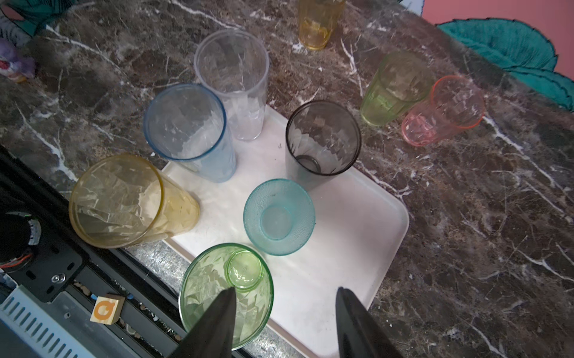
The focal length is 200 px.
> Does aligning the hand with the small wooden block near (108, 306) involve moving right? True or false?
false
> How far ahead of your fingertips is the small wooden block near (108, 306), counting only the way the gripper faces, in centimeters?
roughly 12.1 centimeters
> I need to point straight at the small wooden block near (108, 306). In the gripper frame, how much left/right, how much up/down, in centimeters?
left 24.3 centimeters / down 18.0 centimeters
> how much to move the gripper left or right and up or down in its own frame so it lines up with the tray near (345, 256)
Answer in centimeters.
right 10.3 centimeters / down 15.8 centimeters
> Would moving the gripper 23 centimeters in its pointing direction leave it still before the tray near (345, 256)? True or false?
false
